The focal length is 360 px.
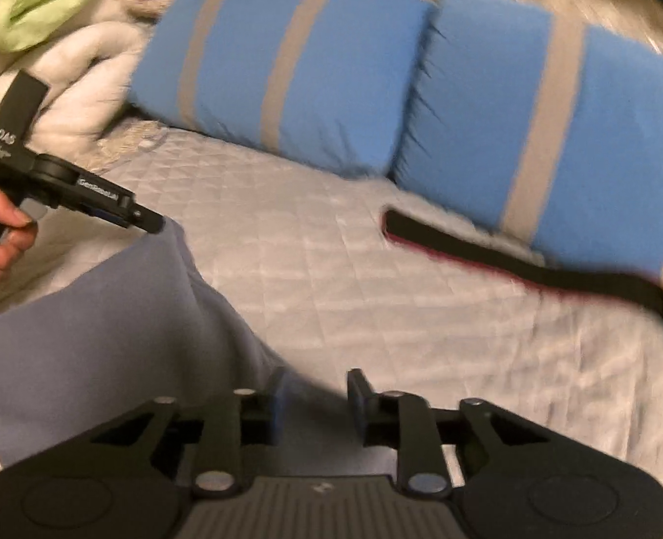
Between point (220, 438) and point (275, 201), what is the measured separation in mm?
395

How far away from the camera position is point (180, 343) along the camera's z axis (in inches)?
7.53

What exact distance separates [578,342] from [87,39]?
3.000 ft

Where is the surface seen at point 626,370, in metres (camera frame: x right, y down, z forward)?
(0.285, 0.091, 0.252)

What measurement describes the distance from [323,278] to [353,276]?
0.100 feet

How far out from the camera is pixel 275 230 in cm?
38.3

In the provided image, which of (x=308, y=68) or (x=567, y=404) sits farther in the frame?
(x=308, y=68)

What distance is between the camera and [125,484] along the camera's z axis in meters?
0.047

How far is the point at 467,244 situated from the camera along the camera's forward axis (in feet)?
1.312

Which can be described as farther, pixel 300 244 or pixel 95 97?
pixel 95 97

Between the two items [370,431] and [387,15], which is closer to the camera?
[370,431]

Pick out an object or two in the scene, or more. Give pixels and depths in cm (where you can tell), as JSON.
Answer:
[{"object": "grey-blue garment", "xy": [93, 329]}, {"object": "green cloth", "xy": [24, 2]}, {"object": "quilted bedspread", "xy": [371, 301], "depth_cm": 33.0}]

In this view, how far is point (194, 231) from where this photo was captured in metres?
0.383

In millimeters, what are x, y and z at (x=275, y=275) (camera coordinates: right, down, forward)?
(-53, 5, 338)

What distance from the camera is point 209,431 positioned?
0.070 meters

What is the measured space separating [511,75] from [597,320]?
0.301 m

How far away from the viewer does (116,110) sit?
631 millimetres

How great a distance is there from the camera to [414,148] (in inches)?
18.23
